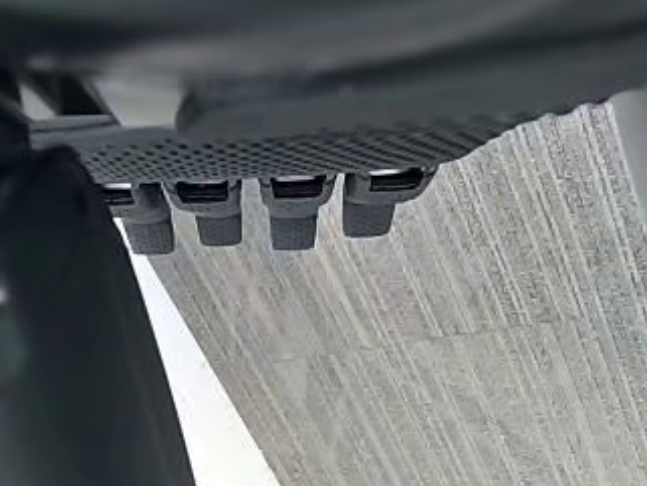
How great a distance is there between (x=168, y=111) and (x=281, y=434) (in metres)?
1.233

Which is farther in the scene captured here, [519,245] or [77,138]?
[519,245]

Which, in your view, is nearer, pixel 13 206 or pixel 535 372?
pixel 13 206

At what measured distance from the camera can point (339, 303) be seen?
996 millimetres

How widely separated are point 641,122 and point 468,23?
0.037 m

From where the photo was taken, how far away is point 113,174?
0.282 feet

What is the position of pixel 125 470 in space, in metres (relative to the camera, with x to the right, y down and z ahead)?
(-0.020, 0.023, 0.057)

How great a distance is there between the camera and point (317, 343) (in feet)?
3.476

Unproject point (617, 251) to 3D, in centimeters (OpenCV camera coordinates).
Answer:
(34.2, 1.3, 76.2)

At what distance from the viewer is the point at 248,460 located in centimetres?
116.5

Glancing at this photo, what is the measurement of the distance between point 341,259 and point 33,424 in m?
0.910

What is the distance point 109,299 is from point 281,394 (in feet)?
3.764

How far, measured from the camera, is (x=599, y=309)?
0.802 meters

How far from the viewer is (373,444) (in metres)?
1.098

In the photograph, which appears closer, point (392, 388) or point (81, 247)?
point (81, 247)

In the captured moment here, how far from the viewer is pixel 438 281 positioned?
89.2 cm

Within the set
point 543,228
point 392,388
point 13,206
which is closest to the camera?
point 13,206

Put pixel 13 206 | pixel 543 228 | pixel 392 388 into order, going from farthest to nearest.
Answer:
pixel 392 388 → pixel 543 228 → pixel 13 206

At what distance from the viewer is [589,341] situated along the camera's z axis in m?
0.824

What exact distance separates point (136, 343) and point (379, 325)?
0.928m

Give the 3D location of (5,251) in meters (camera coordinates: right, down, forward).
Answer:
(-0.026, 0.001, 0.048)

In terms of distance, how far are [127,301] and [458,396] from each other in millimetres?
954

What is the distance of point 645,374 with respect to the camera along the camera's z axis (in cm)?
80.6
